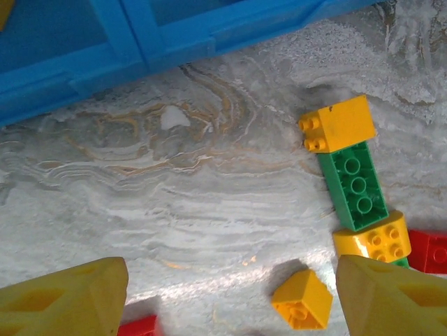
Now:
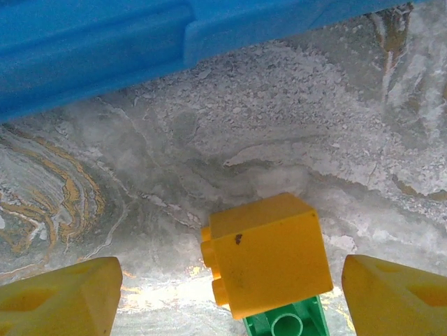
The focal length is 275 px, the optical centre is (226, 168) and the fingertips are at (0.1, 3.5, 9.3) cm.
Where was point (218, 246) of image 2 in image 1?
[321, 113]
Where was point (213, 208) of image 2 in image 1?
[301, 112]
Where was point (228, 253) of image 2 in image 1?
[326, 116]
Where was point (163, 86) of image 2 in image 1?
[273, 45]
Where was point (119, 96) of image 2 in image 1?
[251, 51]
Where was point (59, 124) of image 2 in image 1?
[219, 66]
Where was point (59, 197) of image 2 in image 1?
[219, 107]
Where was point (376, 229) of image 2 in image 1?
[388, 124]
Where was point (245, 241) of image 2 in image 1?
[334, 110]
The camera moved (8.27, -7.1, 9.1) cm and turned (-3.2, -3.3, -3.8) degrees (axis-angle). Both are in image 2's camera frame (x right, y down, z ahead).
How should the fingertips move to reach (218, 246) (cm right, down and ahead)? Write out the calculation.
In image 1: (321, 113)
Lens distortion: small
Corrected for the turn = (321, 113) rotated by (3.2, 3.3, 3.8) degrees = (345, 103)
Shift in y = 103 − 246 = -143 px
Pixels from centre = 103 − 168 = -65 px
Depth = (focal length × move down − pixels from centre × move ahead) ÷ shift = (275 × (-7.1) − (-65) × 9.1) ÷ (-143) = (-1952.5 − (-591.5)) ÷ (-143) = -1361 ÷ (-143) = 9.5 cm
Right of the camera = (x − centre x) × depth ÷ focal length = (218 − 226) × 9.5 ÷ 275 = -0.3 cm
Down from the camera = (y − centre y) × depth ÷ focal length = (246 − 168) × 9.5 ÷ 275 = 2.7 cm
From the fingertips = (right, down, depth) − fingertips = (-0.3, 2.7, 9.5) − (0.1, 3.5, 9.3) = (-0.4, -0.8, 0.2) cm
If I closed now, would that point be between the fingertips? maybe
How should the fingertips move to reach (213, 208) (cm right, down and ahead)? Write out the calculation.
In image 1: (301, 112)
Lens distortion: small
Corrected for the turn = (301, 112) rotated by (3.2, 3.3, 3.8) degrees = (324, 100)
Shift in x = 324 − 213 = 111 px
Pixels from centre = 324 − 226 = 98 px
Depth = (focal length × move right − pixels from centre × move ahead) ÷ shift = (275 × 8.27 − 98 × 9.1) ÷ 111 = (2274.25 − 891.8) ÷ 111 = 1382.45 ÷ 111 = 12.5 cm
Right of the camera = (x − centre x) × depth ÷ focal length = (213 − 226) × 12.5 ÷ 275 = -0.6 cm
Down from the camera = (y − centre y) × depth ÷ focal length = (208 − 168) × 12.5 ÷ 275 = 1.8 cm
From the fingertips = (right, down, depth) − fingertips = (-0.6, 1.8, 12.5) − (0.1, 3.5, 9.3) = (-0.7, -1.7, 3.2) cm
If I closed now, would that point be between the fingertips? no
